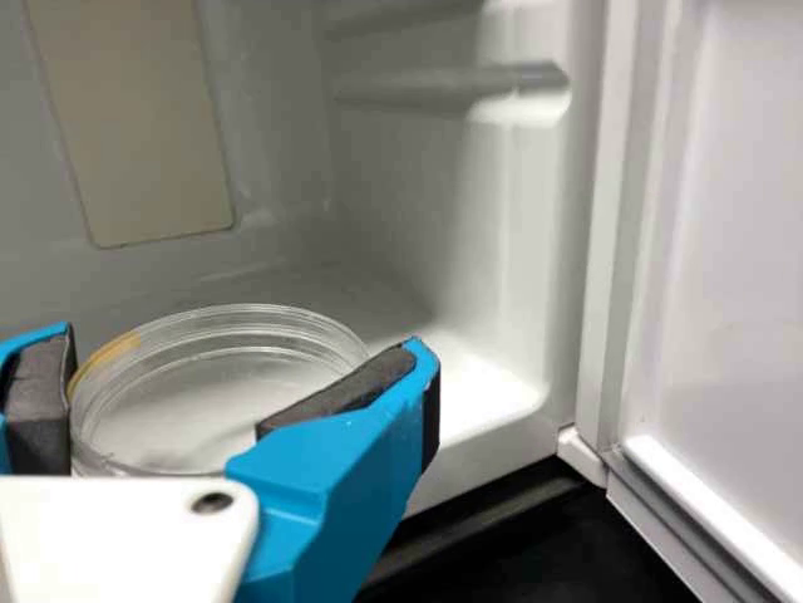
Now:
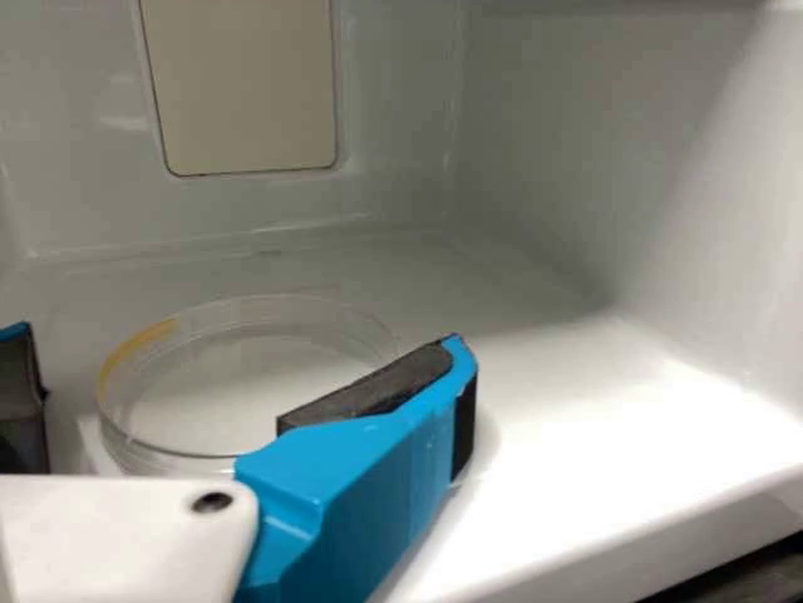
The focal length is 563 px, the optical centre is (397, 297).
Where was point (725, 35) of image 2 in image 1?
[457, 132]
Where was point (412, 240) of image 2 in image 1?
[301, 279]
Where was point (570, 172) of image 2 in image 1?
[401, 221]
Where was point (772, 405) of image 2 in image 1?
[513, 372]
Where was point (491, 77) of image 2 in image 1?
[348, 149]
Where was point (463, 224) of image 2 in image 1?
[346, 262]
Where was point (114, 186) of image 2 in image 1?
[51, 261]
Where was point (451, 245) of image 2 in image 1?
[332, 281]
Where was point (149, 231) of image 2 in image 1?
[83, 293]
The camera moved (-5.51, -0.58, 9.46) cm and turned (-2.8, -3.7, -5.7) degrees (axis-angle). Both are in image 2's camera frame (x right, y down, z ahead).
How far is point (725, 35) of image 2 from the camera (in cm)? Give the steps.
Match in image 1: (457, 132)
Lens distortion: small
Without the rotation = (457, 132) rotated by (2.8, 3.7, 5.7) degrees = (513, 109)
Disparity in x = 513 - 725 = -212 px
Pixels from centre = 513 - 397 = 116 px
Depth = (focal length * move right - pixels from centre * move ahead) / disparity = (563 * (-5.51) - 116 * 9.46) / (-212) = (-3102.13 - 1097.36) / (-212) = -4199.49 / (-212) = 19.8 cm
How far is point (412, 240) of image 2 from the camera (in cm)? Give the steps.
Match in image 1: (301, 279)
Lens distortion: small
Without the rotation = (301, 279) rotated by (2.8, 3.7, 5.7) degrees = (341, 244)
Disparity in x = 341 - 412 = -71 px
Pixels from centre = 341 - 397 = -56 px
Depth = (focal length * move right - pixels from centre * move ahead) / disparity = (563 * (-5.51) - (-56) * 9.46) / (-71) = (-3102.13 - (-529.76)) / (-71) = -2572.37 / (-71) = 36.2 cm
